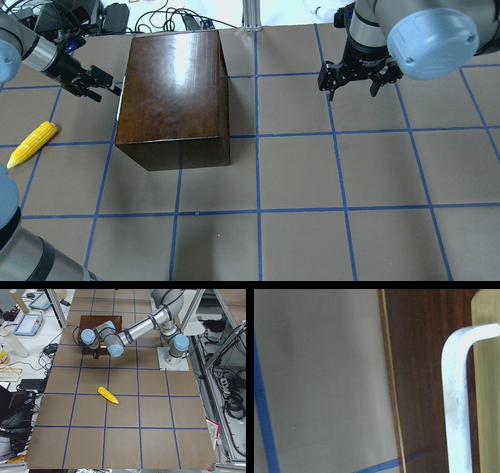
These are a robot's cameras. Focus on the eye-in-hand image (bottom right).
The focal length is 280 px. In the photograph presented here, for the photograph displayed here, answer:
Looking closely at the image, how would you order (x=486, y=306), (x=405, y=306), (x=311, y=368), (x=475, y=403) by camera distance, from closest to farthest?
(x=486, y=306), (x=475, y=403), (x=405, y=306), (x=311, y=368)

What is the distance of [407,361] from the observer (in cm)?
27.5

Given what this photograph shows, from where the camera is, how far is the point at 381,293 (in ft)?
0.959

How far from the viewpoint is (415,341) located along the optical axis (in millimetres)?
257

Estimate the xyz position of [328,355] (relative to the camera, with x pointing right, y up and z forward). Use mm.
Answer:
(-50, 26, 290)

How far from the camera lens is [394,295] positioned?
0.894ft

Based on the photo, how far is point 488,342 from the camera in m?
0.177

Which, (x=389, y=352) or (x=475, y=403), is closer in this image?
(x=475, y=403)

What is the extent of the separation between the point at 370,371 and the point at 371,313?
0.062 meters

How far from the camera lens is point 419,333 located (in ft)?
0.816

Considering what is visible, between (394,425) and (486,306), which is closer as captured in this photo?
(486,306)

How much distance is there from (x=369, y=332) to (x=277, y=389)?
112 millimetres

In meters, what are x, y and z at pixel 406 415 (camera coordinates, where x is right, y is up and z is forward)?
(0.032, -0.036, 0.297)

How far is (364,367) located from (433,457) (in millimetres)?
118

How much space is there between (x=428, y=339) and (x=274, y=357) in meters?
0.144

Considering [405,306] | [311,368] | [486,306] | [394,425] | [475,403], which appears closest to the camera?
[486,306]

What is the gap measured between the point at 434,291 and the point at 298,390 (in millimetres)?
159

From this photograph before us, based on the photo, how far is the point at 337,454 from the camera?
1.015 ft

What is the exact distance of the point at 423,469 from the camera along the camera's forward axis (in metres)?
0.290

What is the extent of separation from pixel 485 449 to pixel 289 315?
20.8 cm

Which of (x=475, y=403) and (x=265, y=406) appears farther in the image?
(x=265, y=406)

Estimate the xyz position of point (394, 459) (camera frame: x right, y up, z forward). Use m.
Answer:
(0.022, -0.095, 0.340)

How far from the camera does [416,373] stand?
265 millimetres
